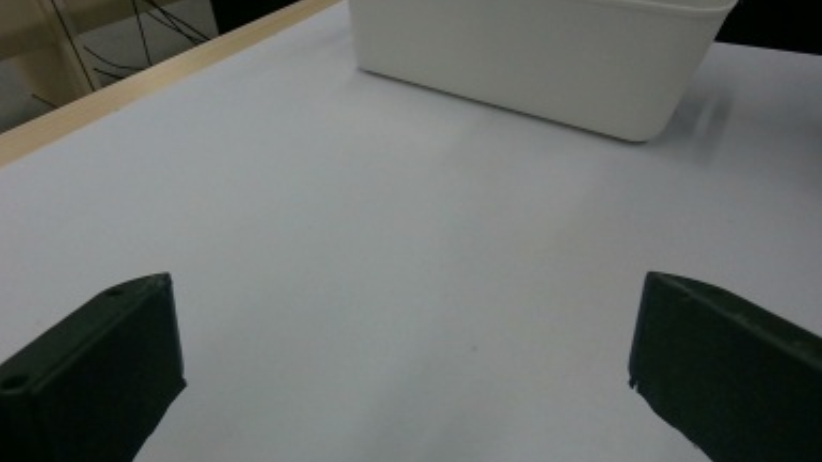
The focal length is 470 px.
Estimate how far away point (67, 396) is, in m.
0.060
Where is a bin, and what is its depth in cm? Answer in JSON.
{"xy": [546, 56], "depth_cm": 32.9}
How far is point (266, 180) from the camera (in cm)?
32.3
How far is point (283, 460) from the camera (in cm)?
18.7
